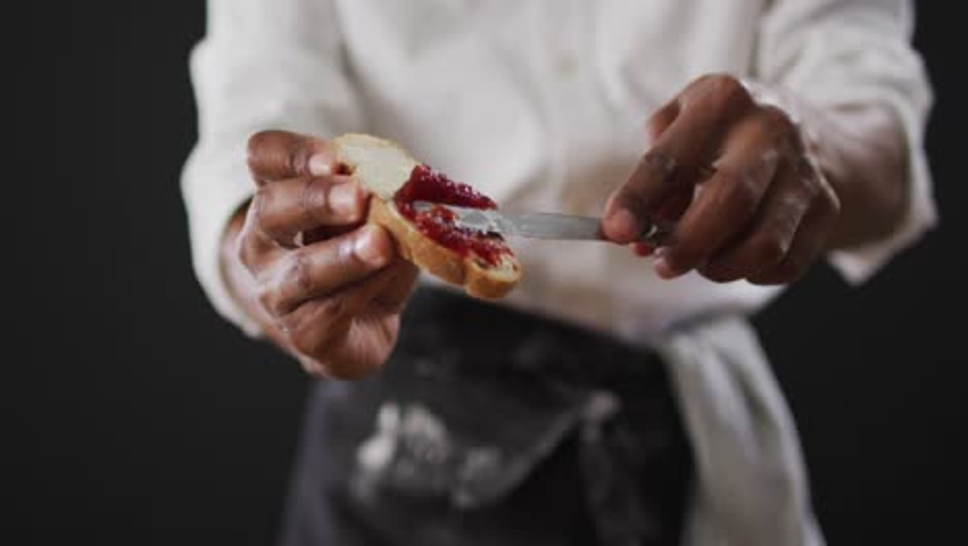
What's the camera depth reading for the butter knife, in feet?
3.2 feet
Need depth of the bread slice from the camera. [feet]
3.2 feet
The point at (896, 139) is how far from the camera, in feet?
4.4 feet
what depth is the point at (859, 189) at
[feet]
4.2 feet
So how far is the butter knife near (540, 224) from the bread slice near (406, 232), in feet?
0.2 feet
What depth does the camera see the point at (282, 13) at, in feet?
4.4 feet
